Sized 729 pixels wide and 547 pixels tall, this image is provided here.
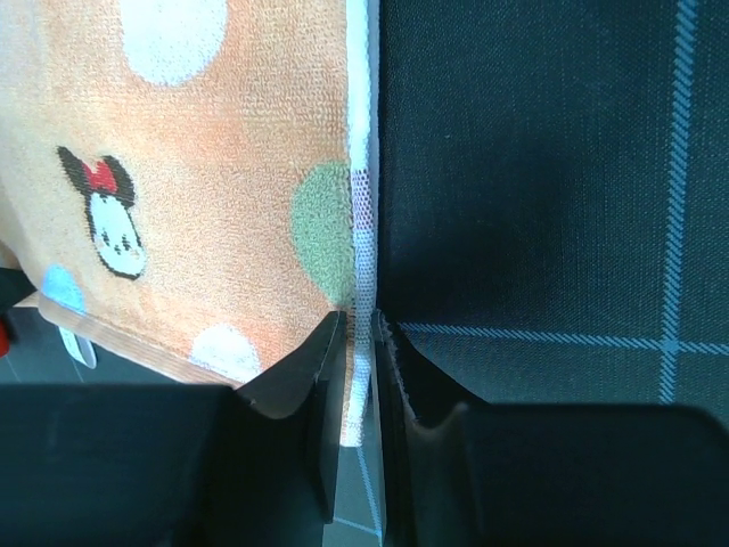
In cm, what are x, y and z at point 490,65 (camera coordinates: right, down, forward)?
(3.0, -5.0, 10.6)

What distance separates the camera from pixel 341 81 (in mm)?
120

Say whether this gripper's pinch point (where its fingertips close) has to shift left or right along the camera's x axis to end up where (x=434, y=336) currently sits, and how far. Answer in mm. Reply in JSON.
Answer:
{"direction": "right", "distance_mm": 25}

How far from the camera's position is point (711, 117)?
91mm

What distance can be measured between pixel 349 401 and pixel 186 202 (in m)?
0.095

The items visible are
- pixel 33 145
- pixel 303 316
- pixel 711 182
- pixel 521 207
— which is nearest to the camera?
pixel 711 182

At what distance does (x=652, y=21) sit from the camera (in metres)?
0.089

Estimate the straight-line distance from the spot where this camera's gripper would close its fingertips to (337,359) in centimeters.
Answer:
3.2

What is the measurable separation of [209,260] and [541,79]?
0.129 m

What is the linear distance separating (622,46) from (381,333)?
9.2 centimetres

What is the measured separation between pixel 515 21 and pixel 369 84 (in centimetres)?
3.8

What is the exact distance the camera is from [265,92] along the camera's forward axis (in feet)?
0.429

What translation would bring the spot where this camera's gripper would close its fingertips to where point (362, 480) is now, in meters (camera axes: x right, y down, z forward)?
(0.001, 0.071, 0.041)

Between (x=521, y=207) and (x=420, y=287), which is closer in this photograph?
(x=521, y=207)

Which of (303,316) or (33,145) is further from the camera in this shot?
(33,145)

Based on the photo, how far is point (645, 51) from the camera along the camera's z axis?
3.61 inches

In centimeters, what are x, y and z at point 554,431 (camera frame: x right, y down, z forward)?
(1.4, 1.2, 3.3)

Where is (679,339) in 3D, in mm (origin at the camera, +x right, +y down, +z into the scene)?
(78, 16, 110)

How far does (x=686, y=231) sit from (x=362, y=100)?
0.085 m

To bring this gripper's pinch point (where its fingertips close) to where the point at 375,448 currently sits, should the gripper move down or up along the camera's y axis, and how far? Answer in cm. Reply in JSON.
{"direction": "down", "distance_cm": 5.3}

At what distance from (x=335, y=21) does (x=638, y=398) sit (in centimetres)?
12.9

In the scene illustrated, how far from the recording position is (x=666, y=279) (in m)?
0.106

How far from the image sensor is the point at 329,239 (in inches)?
5.55

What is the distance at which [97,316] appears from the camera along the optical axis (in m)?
0.235

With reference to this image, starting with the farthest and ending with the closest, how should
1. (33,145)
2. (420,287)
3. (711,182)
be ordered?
(33,145) → (420,287) → (711,182)

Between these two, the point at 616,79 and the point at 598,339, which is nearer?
the point at 616,79

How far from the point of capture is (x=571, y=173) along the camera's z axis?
0.107 m
